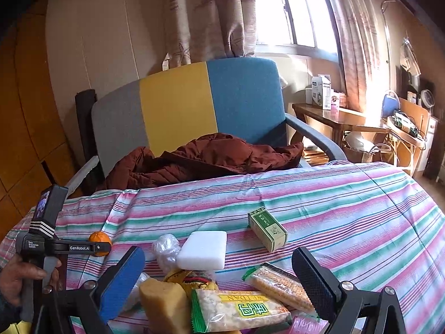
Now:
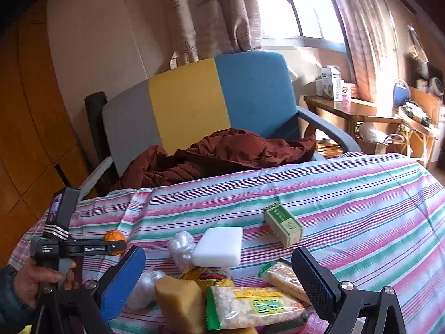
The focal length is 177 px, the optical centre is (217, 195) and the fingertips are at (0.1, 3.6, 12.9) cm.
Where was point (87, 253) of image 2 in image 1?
[72, 251]
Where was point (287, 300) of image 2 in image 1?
[272, 304]
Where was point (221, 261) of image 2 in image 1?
[205, 264]
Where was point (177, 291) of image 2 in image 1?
[162, 294]
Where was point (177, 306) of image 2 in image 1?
[162, 309]
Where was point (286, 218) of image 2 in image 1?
[271, 224]
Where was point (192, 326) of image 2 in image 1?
[177, 329]
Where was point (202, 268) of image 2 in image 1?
[186, 271]
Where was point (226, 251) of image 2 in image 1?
[210, 255]
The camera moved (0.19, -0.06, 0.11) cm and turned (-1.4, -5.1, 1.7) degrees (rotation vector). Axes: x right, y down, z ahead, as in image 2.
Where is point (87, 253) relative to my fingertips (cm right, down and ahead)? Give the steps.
Same point in image 1: (72, 251)
Lens distortion: too large to triangulate
Depth ≈ 18.7 cm
Right of the camera ≈ -18.3 cm
Down from the camera ≈ 8.0 cm
Offset = (right, down, depth) - fingertips = (-18.3, 8.0, 18.7) - (0.1, 3.6, 12.9) = (-18.4, 4.4, 5.8) cm
If I closed now, would that point be between the fingertips? no
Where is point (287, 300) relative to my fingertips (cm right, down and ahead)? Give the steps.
Same point in image 1: (272, 304)
Lens distortion: too large to triangulate
Depth ≈ 15.3 cm
Right of the camera ≈ 7.5 cm
Down from the camera ≈ 11.1 cm
Offset = (right, down, depth) - fingertips = (7.5, 11.1, 15.3) - (0.1, 3.6, 12.9) = (7.4, 7.5, 2.4) cm
If I closed now, would that point be between the fingertips? no
